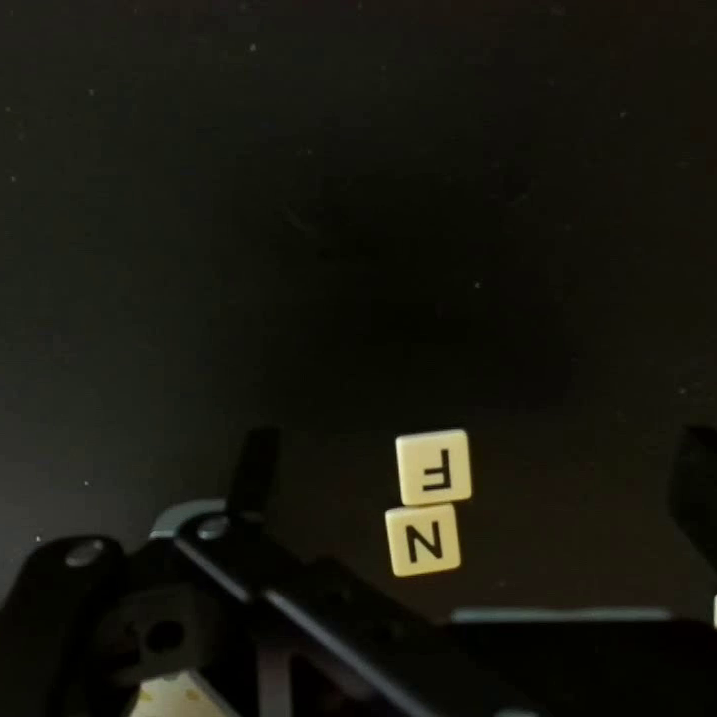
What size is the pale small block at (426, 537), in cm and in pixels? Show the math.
True size ≈ 1.9 cm
Edges: (389, 543), (457, 534)
Size in the image = sqrt((457 - 389)^2 + (543 - 534)^2) = 69 px
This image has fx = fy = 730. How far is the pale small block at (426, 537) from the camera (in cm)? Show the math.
Depth = focal length * true size / size in the image = 730 * 1.9 / 69 = 20.1 cm
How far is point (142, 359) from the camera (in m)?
0.19
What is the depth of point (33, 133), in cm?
17.7
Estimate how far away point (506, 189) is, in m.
0.18
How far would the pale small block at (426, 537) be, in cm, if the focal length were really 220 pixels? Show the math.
Depth = focal length * true size / size in the image = 220 * 1.9 / 69 = 6.1 cm
